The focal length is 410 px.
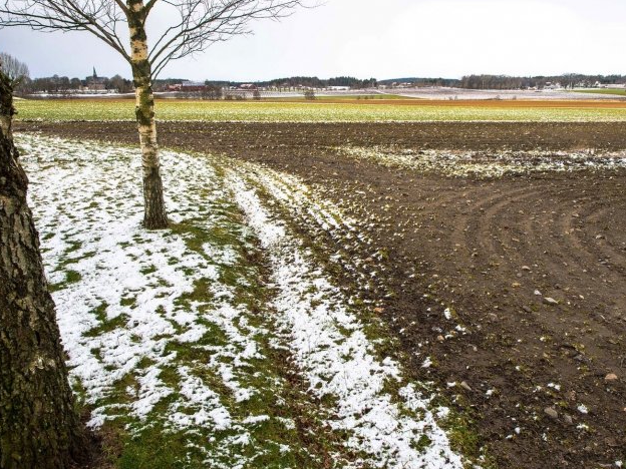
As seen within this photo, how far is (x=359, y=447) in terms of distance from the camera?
164 inches

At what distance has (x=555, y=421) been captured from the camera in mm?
4376

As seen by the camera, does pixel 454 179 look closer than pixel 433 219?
No

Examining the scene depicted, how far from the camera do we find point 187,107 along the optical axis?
49.7m

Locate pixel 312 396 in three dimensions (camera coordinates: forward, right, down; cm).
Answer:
(486, 0, 192)

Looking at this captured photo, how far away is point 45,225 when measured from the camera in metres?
9.49

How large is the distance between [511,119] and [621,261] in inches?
1452

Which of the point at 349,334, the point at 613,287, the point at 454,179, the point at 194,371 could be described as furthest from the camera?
the point at 454,179

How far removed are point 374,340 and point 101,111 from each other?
43.0 m

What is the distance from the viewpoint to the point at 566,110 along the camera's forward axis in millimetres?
54470

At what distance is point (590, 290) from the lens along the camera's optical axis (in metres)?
6.97

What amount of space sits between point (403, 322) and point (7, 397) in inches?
190

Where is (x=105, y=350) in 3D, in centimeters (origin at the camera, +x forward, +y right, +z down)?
(533, -264, 148)

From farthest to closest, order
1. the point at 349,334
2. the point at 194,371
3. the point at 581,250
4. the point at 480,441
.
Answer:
the point at 581,250 → the point at 349,334 → the point at 194,371 → the point at 480,441

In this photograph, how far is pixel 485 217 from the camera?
10747mm

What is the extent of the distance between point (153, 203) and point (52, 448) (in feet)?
21.0

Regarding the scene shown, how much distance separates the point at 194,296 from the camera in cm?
673

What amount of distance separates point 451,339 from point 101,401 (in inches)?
176

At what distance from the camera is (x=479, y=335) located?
232 inches

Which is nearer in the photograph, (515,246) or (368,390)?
(368,390)

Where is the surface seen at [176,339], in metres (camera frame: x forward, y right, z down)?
(5.60, -1.84, 1.41)

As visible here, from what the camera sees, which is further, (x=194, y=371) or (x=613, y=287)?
(x=613, y=287)

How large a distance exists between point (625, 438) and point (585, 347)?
5.28ft
